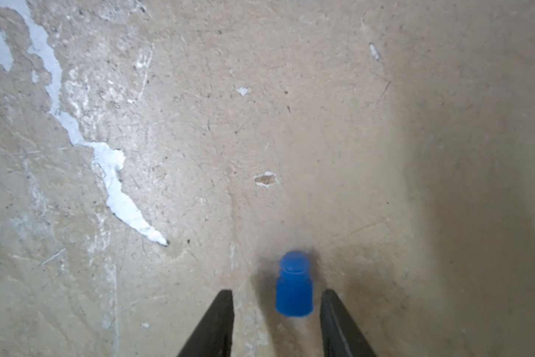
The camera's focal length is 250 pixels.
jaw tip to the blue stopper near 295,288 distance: 11 mm
